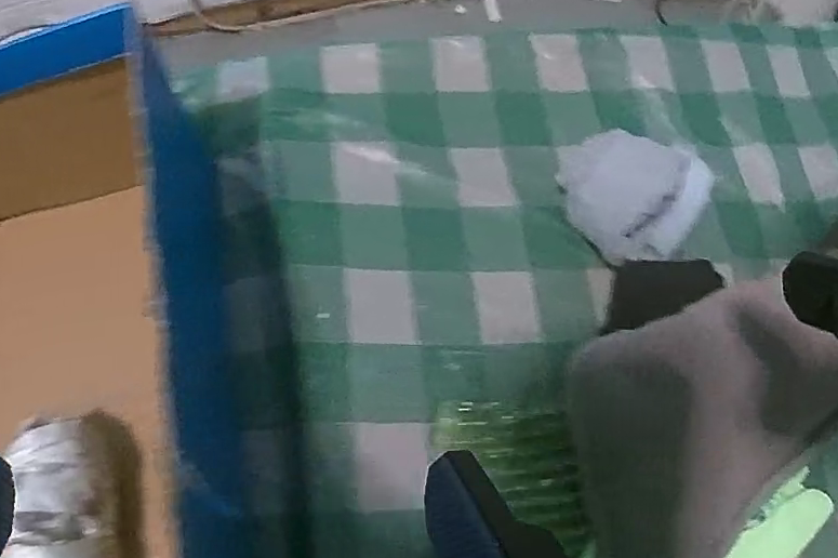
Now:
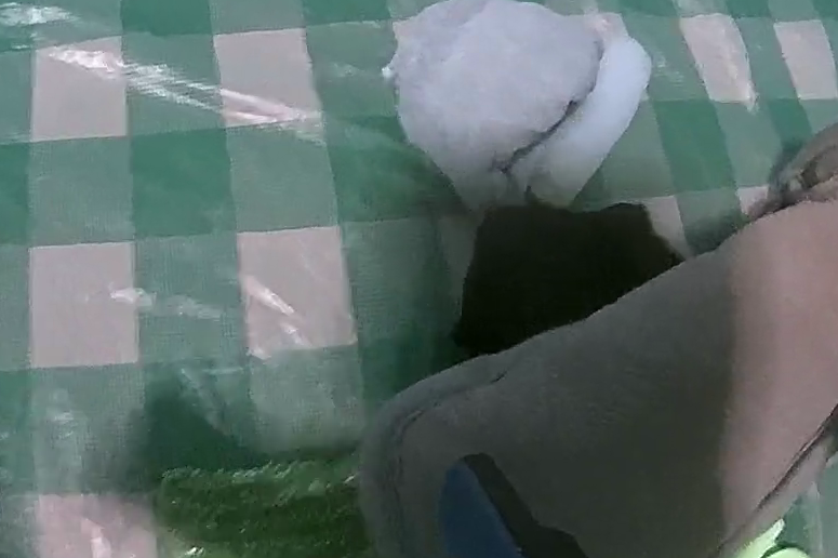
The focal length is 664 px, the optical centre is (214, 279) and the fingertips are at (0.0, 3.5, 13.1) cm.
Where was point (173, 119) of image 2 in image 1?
[427, 198]
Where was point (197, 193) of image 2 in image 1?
[446, 245]
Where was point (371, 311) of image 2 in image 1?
[551, 323]
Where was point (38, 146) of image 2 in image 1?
[343, 205]
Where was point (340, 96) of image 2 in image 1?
[526, 192]
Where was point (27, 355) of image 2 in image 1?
[347, 334]
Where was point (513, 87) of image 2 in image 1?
[634, 188]
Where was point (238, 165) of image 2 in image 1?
[468, 230]
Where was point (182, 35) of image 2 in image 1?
[427, 145]
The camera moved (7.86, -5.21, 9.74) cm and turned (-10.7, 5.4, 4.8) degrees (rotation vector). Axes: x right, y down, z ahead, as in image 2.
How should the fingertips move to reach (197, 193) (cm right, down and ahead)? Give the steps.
Same point in image 1: (446, 245)
Lens distortion: too large to triangulate
Estimated depth ≈ 19.0 cm
Right of the camera = (x − centre x) × depth / focal length = (197 − 214) × 19.0 / 664 = -0.5 cm
Down from the camera = (y − centre y) × depth / focal length = (193 − 279) × 19.0 / 664 = -2.5 cm
Offset = (right, down, depth) − fingertips = (-0.5, -2.5, 19.0) − (0.0, 3.5, 13.1) = (-0.5, -6.0, 5.9) cm
Would the fingertips close on that exact spot? no
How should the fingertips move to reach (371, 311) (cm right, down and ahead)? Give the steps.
Same point in image 1: (551, 323)
Lens distortion: large, but it has little effect on this depth
Without the rotation = (551, 323) rotated by (10.7, -5.4, -4.8) degrees = (475, 174)
Disparity in y = 174 − 311 = -137 px
Pixels from centre = 174 − 279 = -105 px
Depth = (focal length × move down − pixels from centre × move ahead) / disparity = (664 × (-5.21) − (-105) × 9.74) / (-137) = (-3459.44 − (-1022.7)) / (-137) = -2436.74 / (-137) = 17.8 cm
Right of the camera = (x − centre x) × depth / focal length = (371 − 214) × 17.8 / 664 = 4.2 cm
Down from the camera = (y − centre y) × depth / focal length = (311 − 279) × 17.8 / 664 = 0.9 cm
Offset = (right, down, depth) − fingertips = (4.2, 0.9, 17.8) − (0.0, 3.5, 13.1) = (4.2, -2.6, 4.7) cm
Would the fingertips close on that exact spot? no
